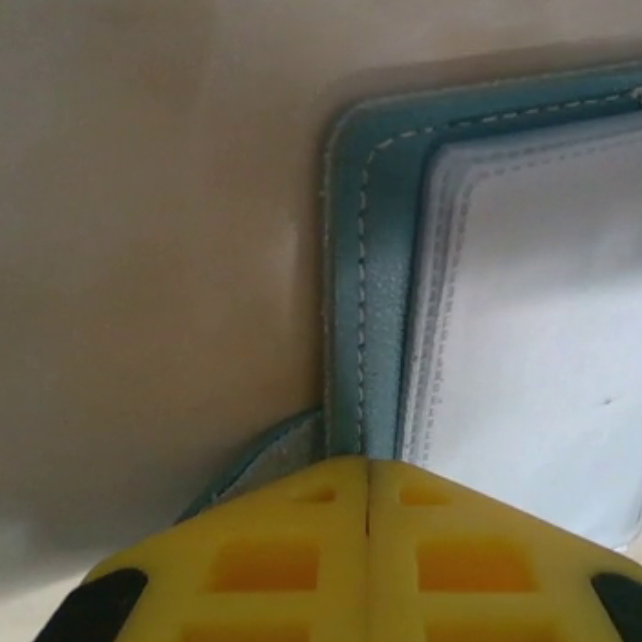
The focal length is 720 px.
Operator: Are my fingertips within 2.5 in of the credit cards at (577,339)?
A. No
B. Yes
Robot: B.
